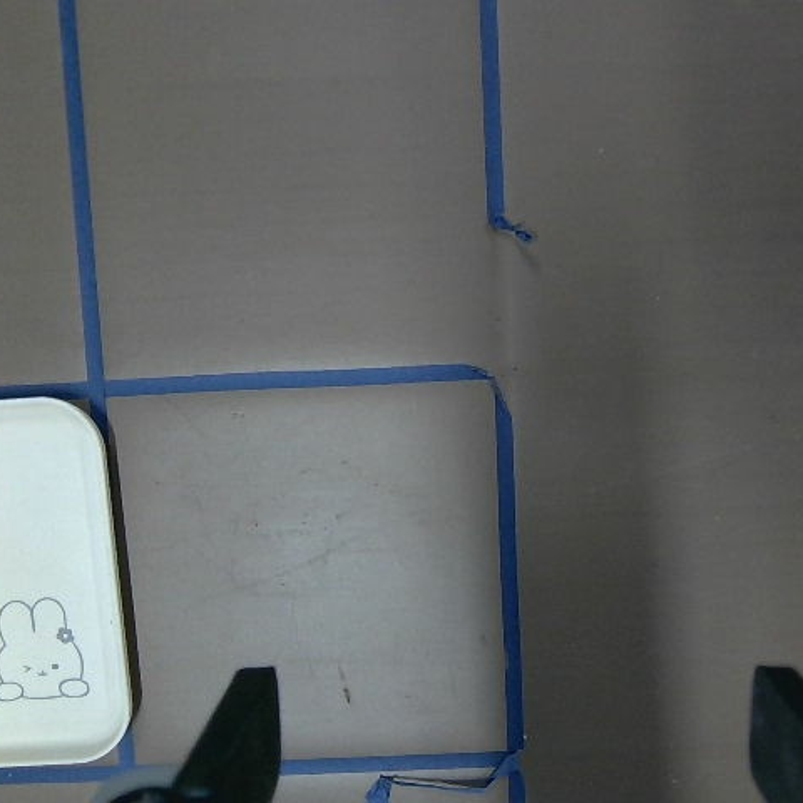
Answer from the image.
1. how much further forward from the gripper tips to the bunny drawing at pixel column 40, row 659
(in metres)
0.296
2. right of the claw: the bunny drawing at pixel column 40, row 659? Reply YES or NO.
NO
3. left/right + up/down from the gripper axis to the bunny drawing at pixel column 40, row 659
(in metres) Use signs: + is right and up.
-0.272, -0.133
